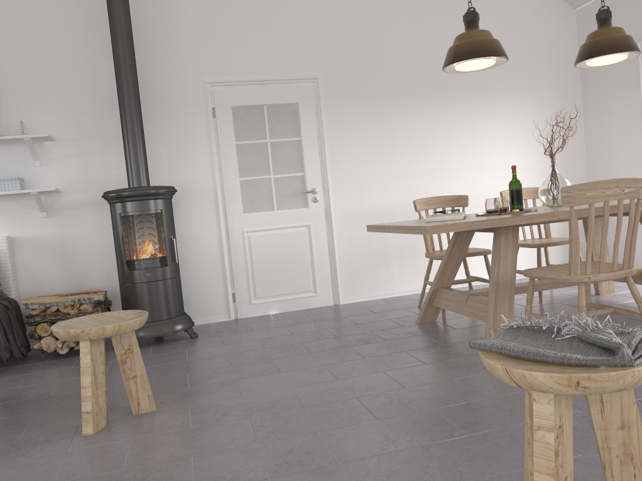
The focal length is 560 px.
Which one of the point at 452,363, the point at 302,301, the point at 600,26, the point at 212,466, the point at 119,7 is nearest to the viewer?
the point at 212,466

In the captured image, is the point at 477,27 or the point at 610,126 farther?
the point at 610,126

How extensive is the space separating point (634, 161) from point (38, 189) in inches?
202

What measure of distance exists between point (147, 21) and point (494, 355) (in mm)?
4262

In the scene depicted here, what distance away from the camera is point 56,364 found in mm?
3860

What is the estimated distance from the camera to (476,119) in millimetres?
5399

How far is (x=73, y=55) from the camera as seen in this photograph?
4501 millimetres

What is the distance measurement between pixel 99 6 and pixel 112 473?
3.86m

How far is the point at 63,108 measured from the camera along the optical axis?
450 centimetres

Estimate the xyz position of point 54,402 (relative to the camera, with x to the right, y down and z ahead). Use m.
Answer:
(-1.44, 0.87, 3.00)

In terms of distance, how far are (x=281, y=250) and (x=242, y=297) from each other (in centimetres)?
54

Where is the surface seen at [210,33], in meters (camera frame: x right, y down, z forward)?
(-0.95, -1.77, 4.76)

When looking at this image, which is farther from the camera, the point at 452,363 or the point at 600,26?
the point at 600,26

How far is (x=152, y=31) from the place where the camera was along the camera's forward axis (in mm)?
4646

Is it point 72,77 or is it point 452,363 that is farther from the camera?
point 72,77

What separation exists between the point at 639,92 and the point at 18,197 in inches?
211

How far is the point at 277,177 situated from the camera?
4969mm

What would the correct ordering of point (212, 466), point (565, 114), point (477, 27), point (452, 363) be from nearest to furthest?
point (212, 466) → point (452, 363) → point (477, 27) → point (565, 114)

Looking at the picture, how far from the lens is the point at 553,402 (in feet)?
4.35

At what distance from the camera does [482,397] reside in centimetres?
247

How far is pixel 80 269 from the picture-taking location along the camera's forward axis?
4569 millimetres

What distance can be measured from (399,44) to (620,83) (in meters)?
2.08

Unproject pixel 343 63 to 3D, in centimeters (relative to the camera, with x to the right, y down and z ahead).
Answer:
(21, -161, 506)
